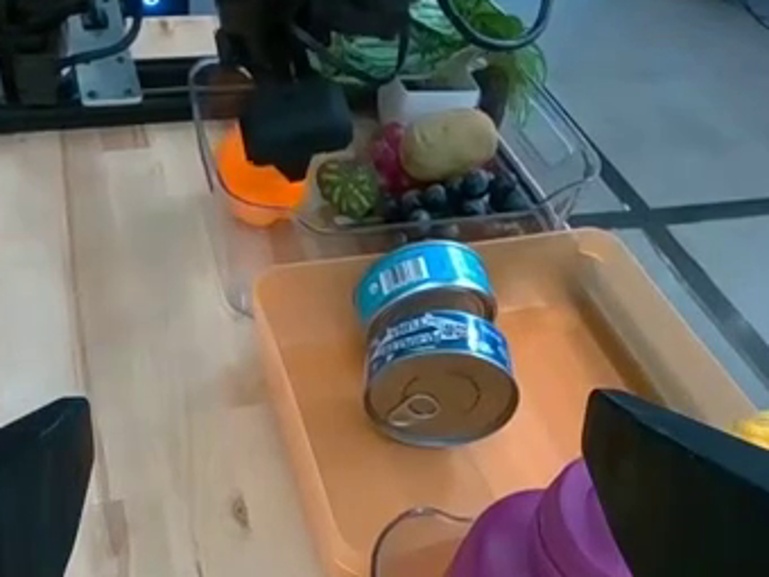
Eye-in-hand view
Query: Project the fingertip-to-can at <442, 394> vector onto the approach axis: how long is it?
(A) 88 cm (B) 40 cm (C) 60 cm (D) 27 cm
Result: D
